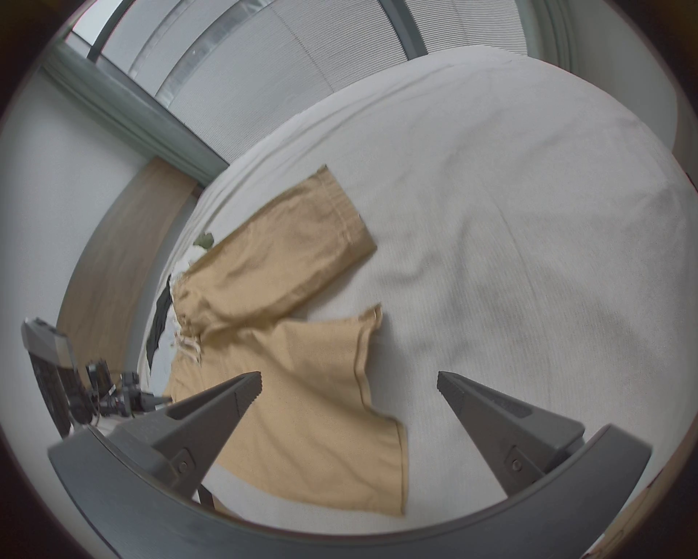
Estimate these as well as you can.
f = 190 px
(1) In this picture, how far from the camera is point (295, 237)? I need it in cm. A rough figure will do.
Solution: Roughly 26 centimetres from the viewpoint.
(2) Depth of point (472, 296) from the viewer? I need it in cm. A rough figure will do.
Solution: Around 13 centimetres.
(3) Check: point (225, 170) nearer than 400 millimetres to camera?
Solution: Nope.
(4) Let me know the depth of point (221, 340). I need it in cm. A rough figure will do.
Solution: The depth is 26 centimetres.
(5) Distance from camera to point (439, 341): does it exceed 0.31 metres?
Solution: Nope.
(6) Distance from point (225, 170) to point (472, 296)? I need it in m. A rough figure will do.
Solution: The distance is about 1.45 metres.
